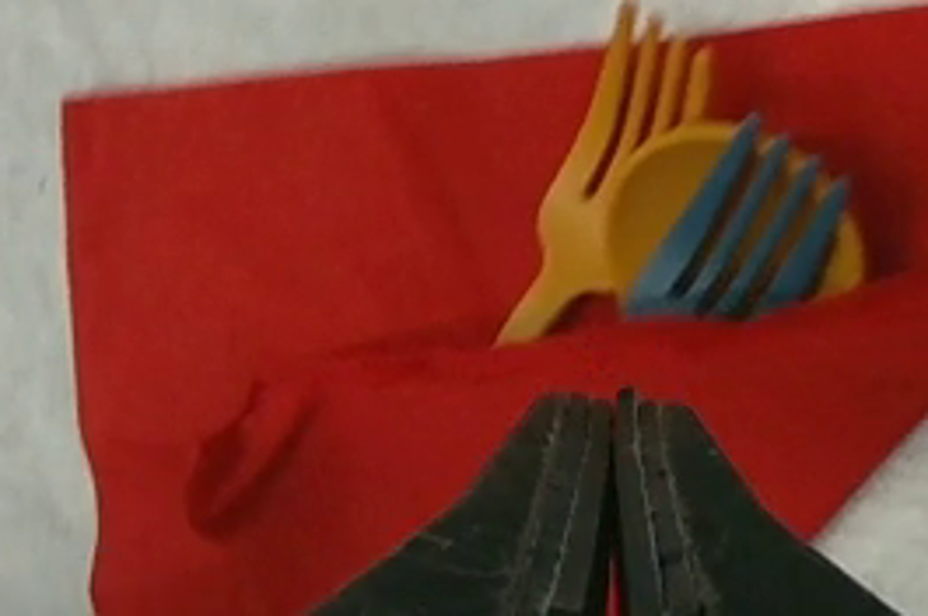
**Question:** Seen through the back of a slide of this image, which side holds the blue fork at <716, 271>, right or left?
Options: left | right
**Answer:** left

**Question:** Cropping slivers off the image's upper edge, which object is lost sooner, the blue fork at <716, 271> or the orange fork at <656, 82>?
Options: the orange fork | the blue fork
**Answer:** the orange fork

